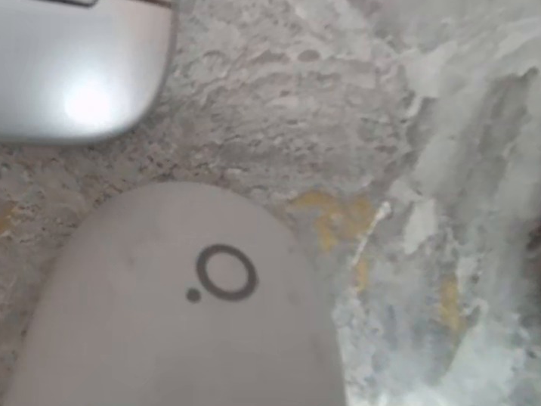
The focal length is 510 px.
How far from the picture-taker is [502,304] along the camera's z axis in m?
0.13

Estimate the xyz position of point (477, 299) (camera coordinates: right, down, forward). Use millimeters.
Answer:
(41, 19, 132)

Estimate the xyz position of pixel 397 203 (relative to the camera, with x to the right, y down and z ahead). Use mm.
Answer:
(25, 0, 125)

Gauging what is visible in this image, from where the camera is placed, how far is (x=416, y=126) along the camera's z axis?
124 millimetres

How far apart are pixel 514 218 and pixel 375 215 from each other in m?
0.03

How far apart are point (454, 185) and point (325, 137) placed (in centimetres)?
2.9

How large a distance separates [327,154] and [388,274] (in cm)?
2.8

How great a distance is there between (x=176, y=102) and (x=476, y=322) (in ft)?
0.26

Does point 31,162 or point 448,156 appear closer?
point 31,162

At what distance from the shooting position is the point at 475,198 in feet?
0.42

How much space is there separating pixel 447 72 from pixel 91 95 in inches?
3.01

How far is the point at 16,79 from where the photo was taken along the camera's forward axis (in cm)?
8.4

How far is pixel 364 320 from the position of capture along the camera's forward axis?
12.6cm

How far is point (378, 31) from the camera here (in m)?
0.12

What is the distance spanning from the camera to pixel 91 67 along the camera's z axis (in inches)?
3.50

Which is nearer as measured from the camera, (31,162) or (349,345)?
(31,162)

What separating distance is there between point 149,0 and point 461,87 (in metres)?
0.07

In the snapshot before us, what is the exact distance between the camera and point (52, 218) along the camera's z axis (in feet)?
0.34

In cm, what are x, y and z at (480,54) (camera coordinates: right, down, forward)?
(4.1, -3.0, 12.6)

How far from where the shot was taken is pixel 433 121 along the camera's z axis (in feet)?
0.41
